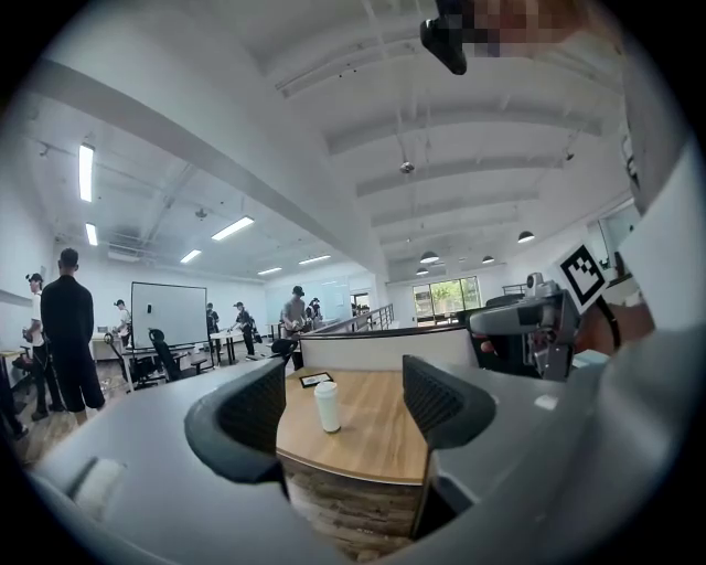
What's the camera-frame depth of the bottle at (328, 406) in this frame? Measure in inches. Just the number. 20.2
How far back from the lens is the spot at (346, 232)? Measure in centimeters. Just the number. 271.4
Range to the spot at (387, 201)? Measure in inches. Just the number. 159.9
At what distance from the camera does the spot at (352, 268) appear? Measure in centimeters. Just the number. 597.4
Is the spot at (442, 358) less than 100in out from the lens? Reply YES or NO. YES
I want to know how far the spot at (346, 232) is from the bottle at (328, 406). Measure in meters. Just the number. 2.539
